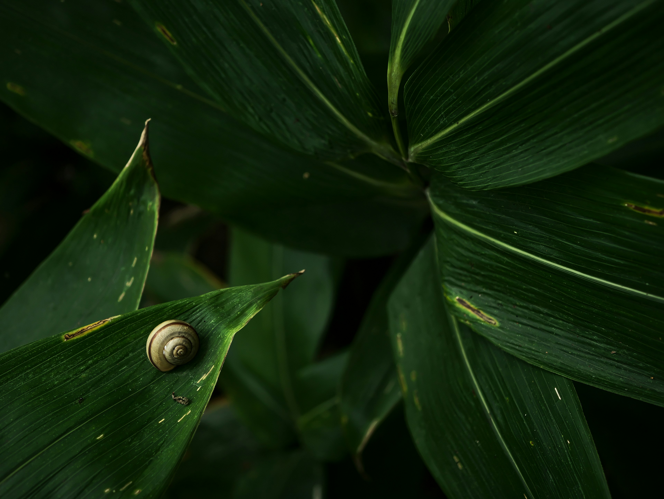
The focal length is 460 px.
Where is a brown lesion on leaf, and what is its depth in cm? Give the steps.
Pixel: (86, 329)
Edges: (62, 339), (119, 315)
Size in pixels = √((119 − 62)² + (339 − 315)²) = 62 px
Physical size ≈ 2.0 cm
Distance = focal length × physical size ÷ size in pixels = 460 × 2.0 ÷ 62 = 14.8 cm
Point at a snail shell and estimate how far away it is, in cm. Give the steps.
Pixel: (172, 345)
Edges: (149, 359), (195, 329)
Size in pixels = √((195 − 149)² + (359 − 329)²) = 55 px
Physical size ≈ 1.7 cm
Distance = focal length × physical size ÷ size in pixels = 460 × 1.7 ÷ 55 = 14.2 cm
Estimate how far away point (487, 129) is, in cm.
15.4
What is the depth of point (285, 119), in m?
0.185
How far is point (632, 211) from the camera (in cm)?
14.3
